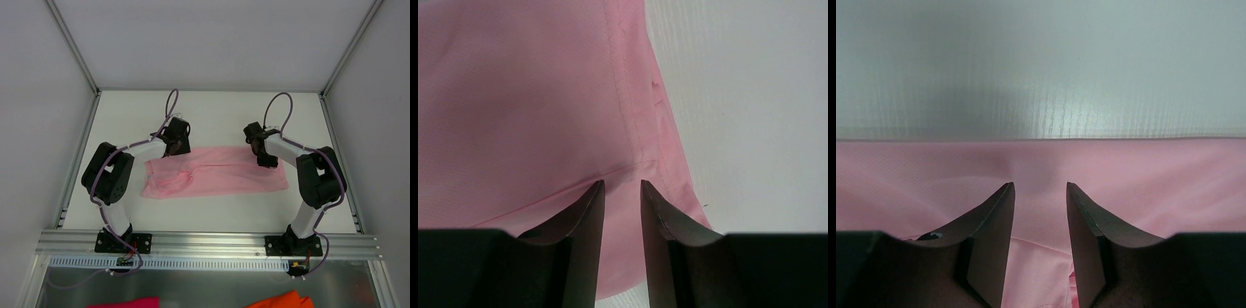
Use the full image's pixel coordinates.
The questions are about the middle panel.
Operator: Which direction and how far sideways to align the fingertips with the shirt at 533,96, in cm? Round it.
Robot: Left 5 cm
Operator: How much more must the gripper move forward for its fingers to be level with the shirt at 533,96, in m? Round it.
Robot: 0.03 m
